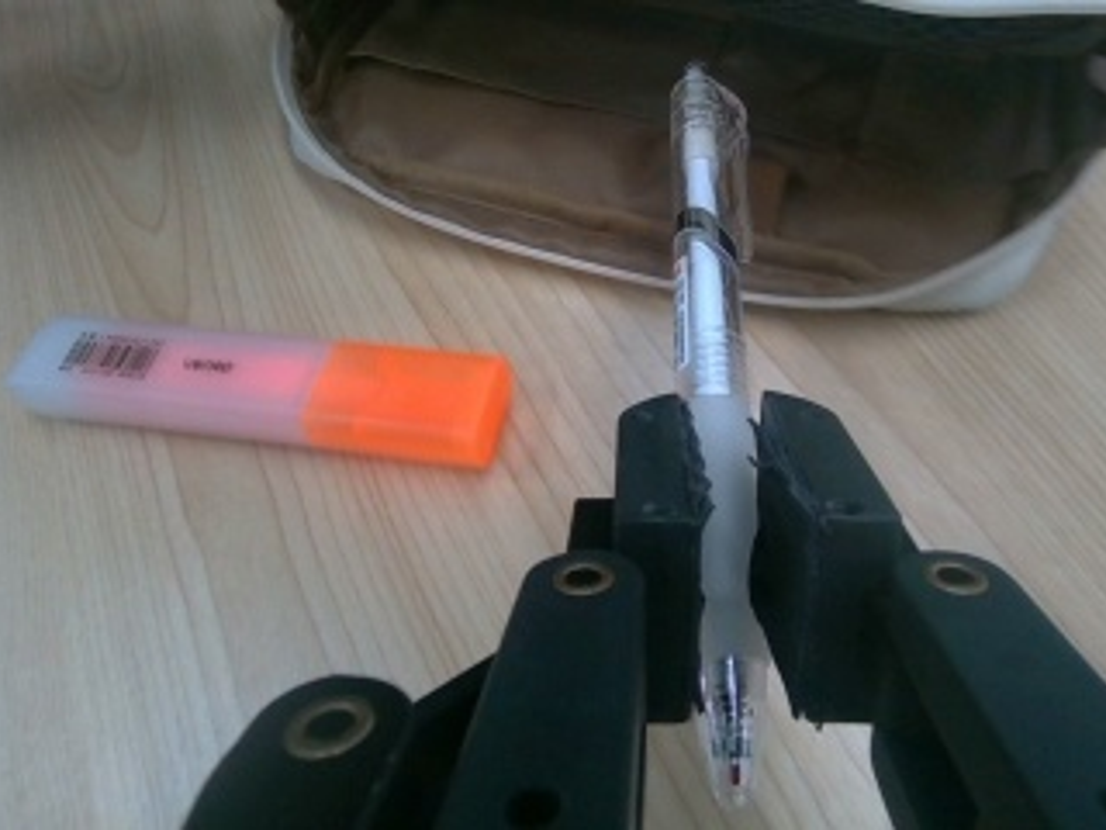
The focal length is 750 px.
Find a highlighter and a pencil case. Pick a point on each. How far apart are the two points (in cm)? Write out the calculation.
Highlighter: at (260, 392), depth ~ 16.2 cm
Pencil case: at (495, 119), depth ~ 20.7 cm
Gap across the image ~ 8.7 cm
Depth gap = 20.7 - 16.2 = 4.5 cm
Distance = sqrt(gap across the image**2 + depth gap**2) = sqrt(8.7**2 + 4.5**2) = 9.8 cm
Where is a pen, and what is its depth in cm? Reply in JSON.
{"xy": [706, 295], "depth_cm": 10.9}
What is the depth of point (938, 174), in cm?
17.5
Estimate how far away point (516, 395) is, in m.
0.17
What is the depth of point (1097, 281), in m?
0.17
